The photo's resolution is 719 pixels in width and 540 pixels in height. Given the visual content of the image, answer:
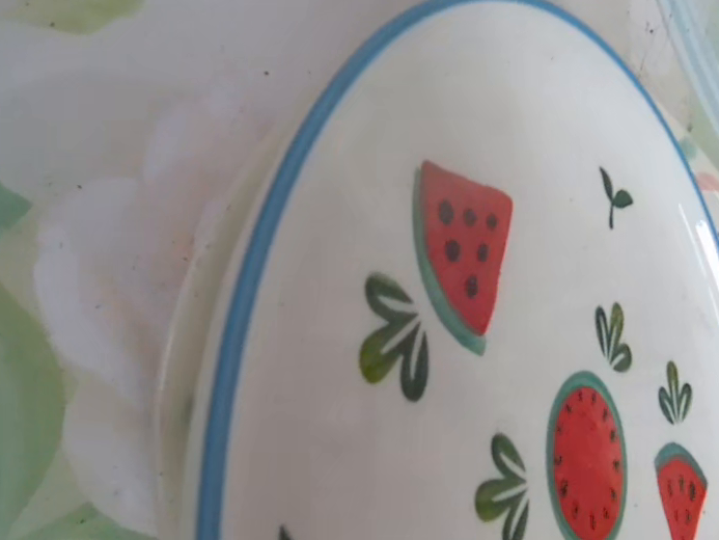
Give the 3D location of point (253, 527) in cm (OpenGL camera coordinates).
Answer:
(-1.4, -3.3, -9.8)

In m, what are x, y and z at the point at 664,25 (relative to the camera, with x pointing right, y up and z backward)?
(0.108, 0.081, -0.237)

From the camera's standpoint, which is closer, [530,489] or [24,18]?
[530,489]

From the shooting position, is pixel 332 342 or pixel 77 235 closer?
pixel 332 342

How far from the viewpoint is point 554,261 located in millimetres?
168

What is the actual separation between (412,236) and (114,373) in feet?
0.242

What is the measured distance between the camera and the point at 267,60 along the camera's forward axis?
18.2cm

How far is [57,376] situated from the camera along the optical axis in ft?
0.525

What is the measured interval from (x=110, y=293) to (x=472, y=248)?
79 mm

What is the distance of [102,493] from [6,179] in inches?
2.53

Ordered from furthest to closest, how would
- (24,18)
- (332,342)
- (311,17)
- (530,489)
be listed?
1. (311,17)
2. (24,18)
3. (530,489)
4. (332,342)

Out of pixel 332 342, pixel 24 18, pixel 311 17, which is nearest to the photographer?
pixel 332 342

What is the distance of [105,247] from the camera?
0.543 feet

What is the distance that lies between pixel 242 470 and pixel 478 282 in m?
0.068

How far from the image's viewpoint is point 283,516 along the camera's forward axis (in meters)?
0.103

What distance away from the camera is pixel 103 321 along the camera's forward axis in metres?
0.164

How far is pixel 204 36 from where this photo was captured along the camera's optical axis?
177 mm

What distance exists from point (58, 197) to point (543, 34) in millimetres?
118

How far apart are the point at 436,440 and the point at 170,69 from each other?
4.00 inches

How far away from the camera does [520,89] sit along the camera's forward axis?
0.557 feet

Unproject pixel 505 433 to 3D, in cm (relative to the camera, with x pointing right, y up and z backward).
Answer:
(3.1, -3.2, -14.2)

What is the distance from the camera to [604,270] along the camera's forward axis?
180mm

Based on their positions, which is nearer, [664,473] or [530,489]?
[530,489]
